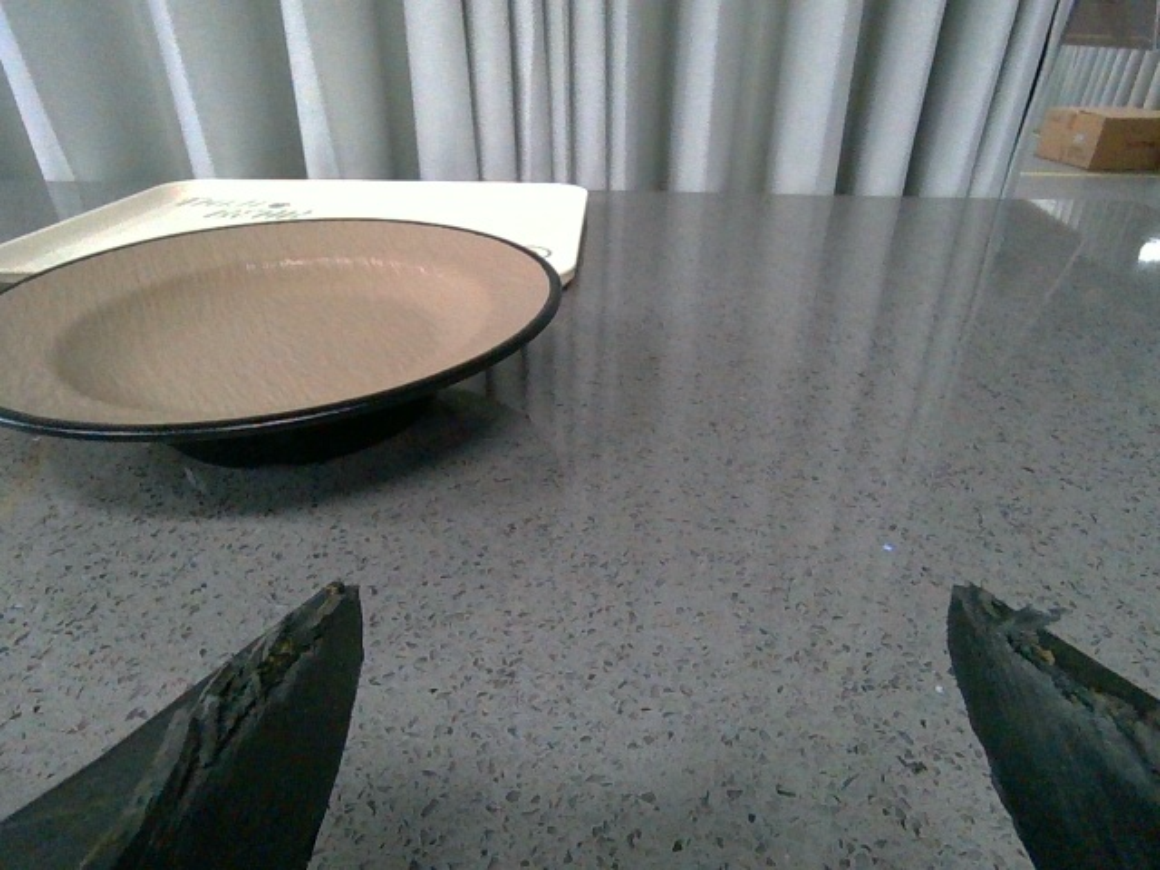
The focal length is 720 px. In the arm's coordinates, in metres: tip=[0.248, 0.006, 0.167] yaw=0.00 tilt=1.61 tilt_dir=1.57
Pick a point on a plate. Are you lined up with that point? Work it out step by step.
Plate: at (256, 327)
Spot straight below the gripper: below the image
Offset right in the image: about -0.159 m
Offset up in the image: about 0.242 m
Image right, in the arm's axes = (cos(yaw), sin(yaw)) = (cos(0.00), sin(0.00)) = (1.000, 0.000)
Image up, in the arm's axes = (-sin(yaw), cos(yaw)) = (0.000, 1.000)
Move = offset right * image right + offset up * image up = -0.159 * (1.000, 0.000) + 0.242 * (0.000, 1.000) = (-0.159, 0.242) m
Target = tip + move = (0.248, 0.006) + (-0.159, 0.242) = (0.089, 0.248) m
Length of the move = sqrt((-0.159)^2 + 0.242^2) = 0.290 m
Lined up (within 0.02 m)? 0.290 >= 0.02, so no
